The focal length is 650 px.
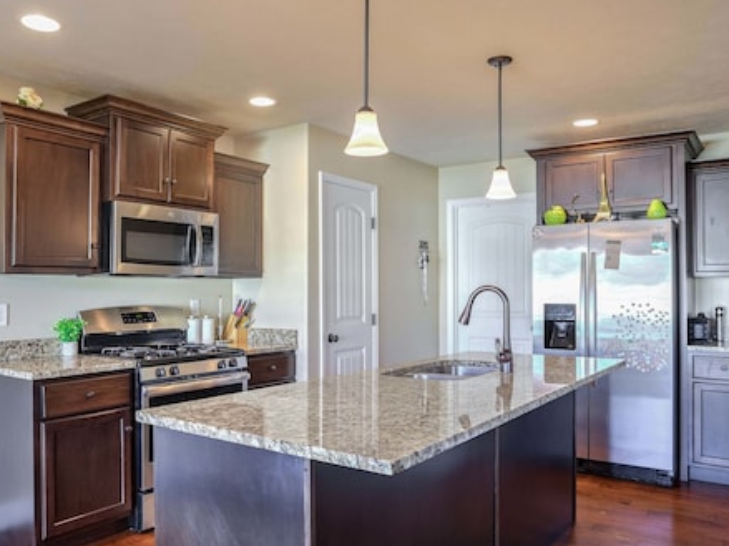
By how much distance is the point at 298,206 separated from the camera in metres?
4.36

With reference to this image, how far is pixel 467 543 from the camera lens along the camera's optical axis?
2257mm

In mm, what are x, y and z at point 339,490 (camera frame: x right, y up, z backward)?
(-65, -565, -1669)

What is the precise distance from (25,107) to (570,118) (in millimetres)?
3158

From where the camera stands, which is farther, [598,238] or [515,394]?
[598,238]

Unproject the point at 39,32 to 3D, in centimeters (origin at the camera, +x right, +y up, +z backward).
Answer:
(-140, 103, -282)

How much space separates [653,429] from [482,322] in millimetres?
1774

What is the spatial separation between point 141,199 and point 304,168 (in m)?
1.18

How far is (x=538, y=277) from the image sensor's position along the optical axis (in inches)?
180

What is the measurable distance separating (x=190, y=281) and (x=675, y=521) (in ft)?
10.5

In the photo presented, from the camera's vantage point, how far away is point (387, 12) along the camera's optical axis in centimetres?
268

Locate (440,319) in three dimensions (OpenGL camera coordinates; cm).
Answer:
(68, -42, -581)

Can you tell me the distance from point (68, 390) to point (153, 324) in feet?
3.41

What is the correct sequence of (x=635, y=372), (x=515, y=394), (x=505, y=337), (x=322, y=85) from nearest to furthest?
(x=515, y=394) < (x=505, y=337) < (x=322, y=85) < (x=635, y=372)

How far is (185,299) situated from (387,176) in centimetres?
188

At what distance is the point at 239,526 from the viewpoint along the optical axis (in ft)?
5.51

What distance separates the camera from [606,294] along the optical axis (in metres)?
4.33

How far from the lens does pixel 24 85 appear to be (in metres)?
3.45

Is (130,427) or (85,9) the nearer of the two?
(85,9)

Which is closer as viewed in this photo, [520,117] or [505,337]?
[505,337]

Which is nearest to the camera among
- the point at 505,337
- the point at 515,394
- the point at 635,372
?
the point at 515,394

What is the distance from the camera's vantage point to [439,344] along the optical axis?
583cm

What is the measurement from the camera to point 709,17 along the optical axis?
9.04ft
